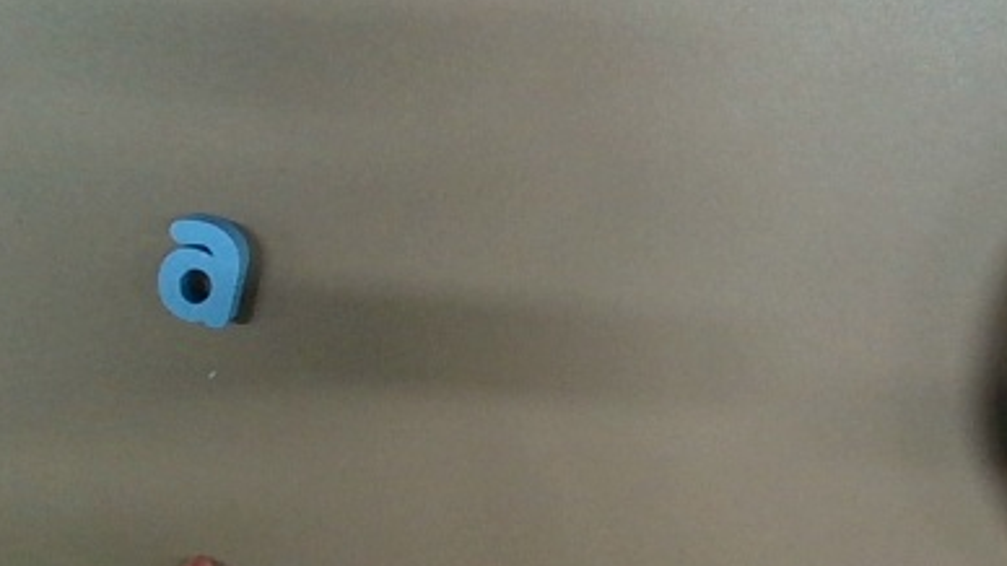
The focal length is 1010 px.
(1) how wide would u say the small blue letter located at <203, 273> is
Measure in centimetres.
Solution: 2.5 cm.
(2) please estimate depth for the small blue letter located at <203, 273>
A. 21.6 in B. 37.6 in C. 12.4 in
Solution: C
